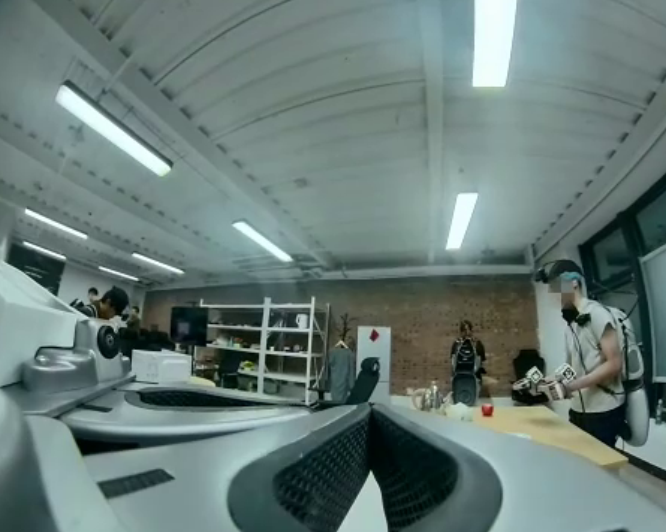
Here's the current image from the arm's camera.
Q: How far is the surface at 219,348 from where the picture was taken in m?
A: 4.52 meters
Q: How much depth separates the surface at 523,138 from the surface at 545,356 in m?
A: 1.03 meters
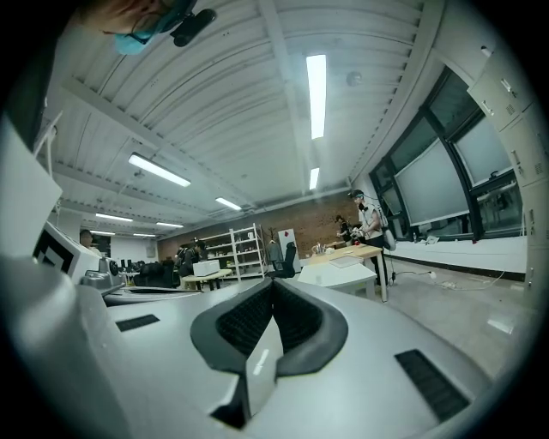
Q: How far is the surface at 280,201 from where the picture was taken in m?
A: 5.21 meters
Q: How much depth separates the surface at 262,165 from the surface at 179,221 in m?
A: 2.41 meters
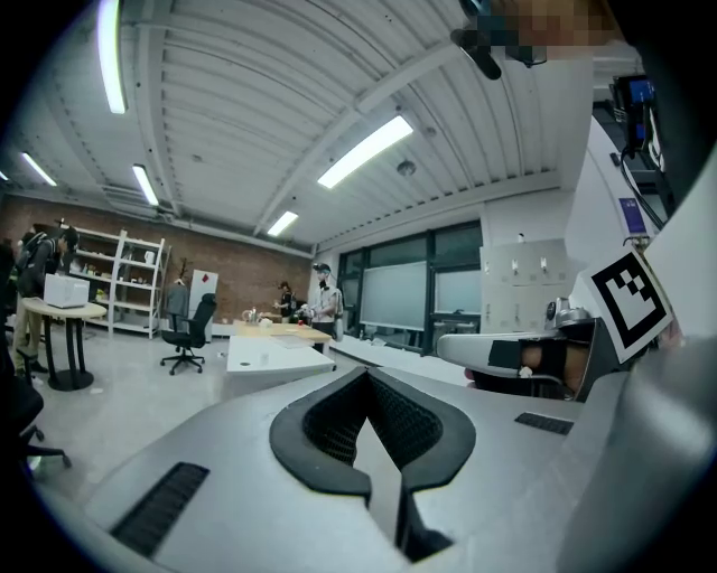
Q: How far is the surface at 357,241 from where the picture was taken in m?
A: 3.79 meters
